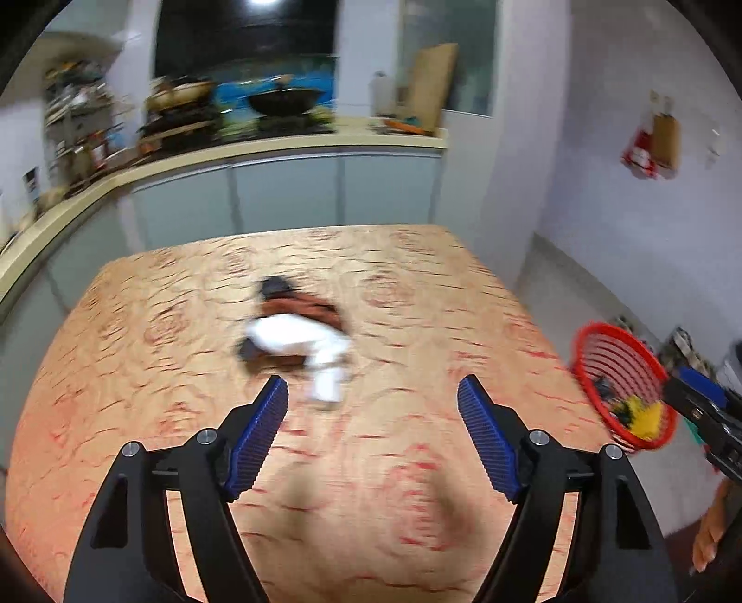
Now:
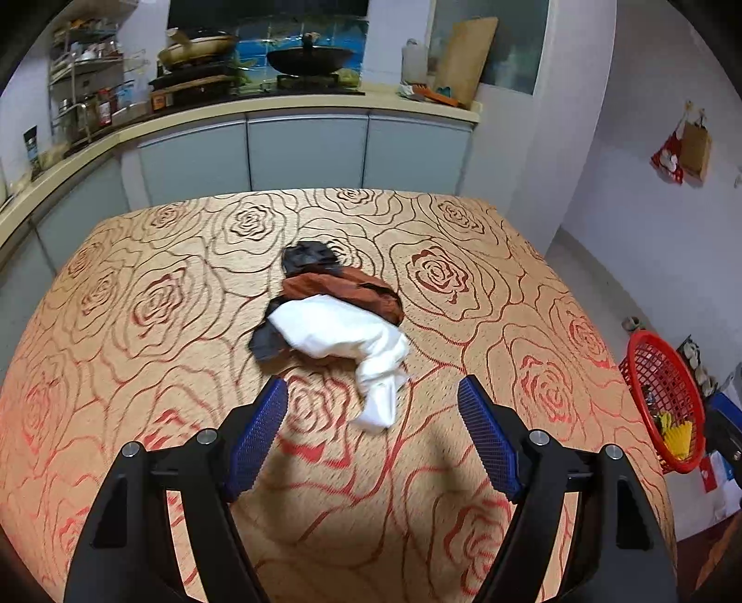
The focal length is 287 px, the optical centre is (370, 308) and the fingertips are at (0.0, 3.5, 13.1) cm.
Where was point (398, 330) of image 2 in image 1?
[344, 336]
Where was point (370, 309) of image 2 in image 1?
[321, 320]
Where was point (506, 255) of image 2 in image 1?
[451, 272]
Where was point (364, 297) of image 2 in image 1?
[316, 312]
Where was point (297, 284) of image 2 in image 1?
[269, 307]
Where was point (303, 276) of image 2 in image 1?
[273, 301]
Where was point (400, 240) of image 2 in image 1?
[356, 268]
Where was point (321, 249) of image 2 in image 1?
[284, 280]
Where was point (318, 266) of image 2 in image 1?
[282, 293]
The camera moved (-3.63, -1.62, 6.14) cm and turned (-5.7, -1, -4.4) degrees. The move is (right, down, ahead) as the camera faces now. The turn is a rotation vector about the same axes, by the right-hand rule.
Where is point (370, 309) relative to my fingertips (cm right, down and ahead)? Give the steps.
In image 1: (321, 320)
Lens distortion: small
Without the rotation = (321, 320) rotated by (5.7, 1, 4.4) degrees = (326, 288)
Shift in x = 326 - 370 = -44 px
Pixels from centre = 326 - 370 = -44 px
Depth = (focal length * move right - pixels from centre * move ahead) / shift = (287 * (-3.63) - (-44) * 6.14) / (-44) = (-1041.81 - (-270.16)) / (-44) = -771.65 / (-44) = 17.5 cm
Right of the camera = (x - centre x) * depth / focal length = (370 - 370) * 17.5 / 287 = 0.0 cm
Down from the camera = (y - centre y) * depth / focal length = (309 - 308) * 17.5 / 287 = 0.1 cm
Offset = (right, down, depth) - fingertips = (0.0, 0.1, 17.5) - (0.0, 3.5, 13.1) = (0.0, -3.4, 4.4) cm
Between the fingers? no
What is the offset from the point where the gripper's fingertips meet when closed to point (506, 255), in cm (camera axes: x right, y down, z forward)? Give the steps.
In image 1: (451, 272)
Lens distortion: too large to triangulate
Depth ≈ 30.1 cm
Right of the camera ≈ 15.7 cm
Down from the camera ≈ -6.1 cm
Offset = (right, down, depth) - fingertips = (15.7, -6.1, 30.1) - (0.0, 3.5, 13.1) = (15.7, -9.6, 17.0) cm
Between the fingers? no
